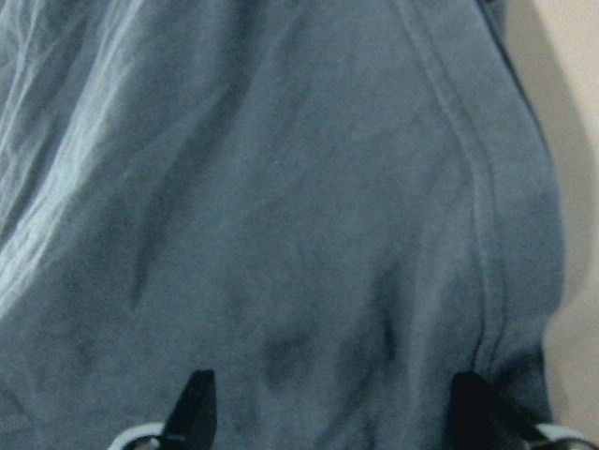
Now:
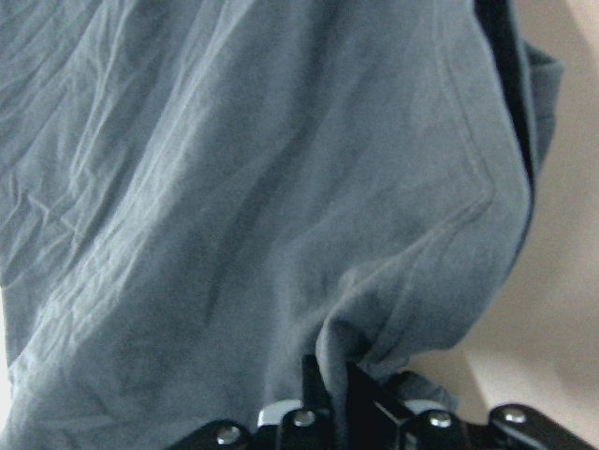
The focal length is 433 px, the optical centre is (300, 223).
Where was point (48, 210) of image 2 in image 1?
out of view
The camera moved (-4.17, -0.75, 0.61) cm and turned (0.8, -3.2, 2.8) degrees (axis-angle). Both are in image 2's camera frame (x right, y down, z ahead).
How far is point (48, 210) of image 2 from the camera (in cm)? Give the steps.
Match in image 1: out of view, so can't triangulate
Depth by eye ≈ 30.7 cm
